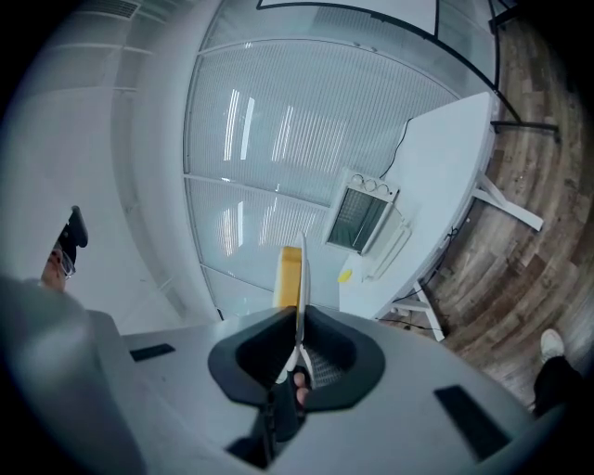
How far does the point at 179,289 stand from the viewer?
214.7 centimetres

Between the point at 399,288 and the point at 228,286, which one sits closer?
the point at 399,288

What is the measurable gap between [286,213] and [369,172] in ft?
2.10

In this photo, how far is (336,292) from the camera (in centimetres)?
133.6

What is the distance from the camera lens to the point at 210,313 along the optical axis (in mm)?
2300

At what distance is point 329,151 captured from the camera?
77.1 centimetres

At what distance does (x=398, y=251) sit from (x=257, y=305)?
5.955 ft

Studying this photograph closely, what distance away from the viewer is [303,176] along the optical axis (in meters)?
0.88

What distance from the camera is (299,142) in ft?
2.54

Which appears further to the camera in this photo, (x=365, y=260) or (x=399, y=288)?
(x=365, y=260)

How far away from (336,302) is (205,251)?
1581mm

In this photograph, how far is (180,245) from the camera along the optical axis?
4.834ft

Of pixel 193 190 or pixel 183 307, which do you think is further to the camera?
pixel 183 307

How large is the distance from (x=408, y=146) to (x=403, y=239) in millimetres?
494

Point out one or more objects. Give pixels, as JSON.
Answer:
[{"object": "plate", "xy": [304, 280]}]

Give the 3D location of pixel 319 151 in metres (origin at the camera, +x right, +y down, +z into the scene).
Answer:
(0.127, -0.528, 0.782)

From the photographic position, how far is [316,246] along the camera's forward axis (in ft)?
3.67

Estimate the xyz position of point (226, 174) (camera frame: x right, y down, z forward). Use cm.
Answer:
(-55.9, -48.2, 96.3)
